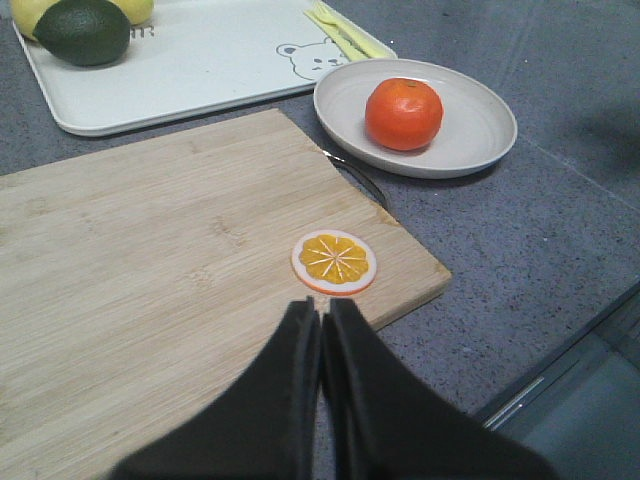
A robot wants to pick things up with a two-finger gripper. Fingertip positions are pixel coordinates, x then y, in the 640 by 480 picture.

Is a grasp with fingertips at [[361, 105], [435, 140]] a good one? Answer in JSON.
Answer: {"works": true}

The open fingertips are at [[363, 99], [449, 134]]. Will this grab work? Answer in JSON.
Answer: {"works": true}

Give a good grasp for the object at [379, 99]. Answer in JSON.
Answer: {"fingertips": [[359, 110], [446, 130]]}

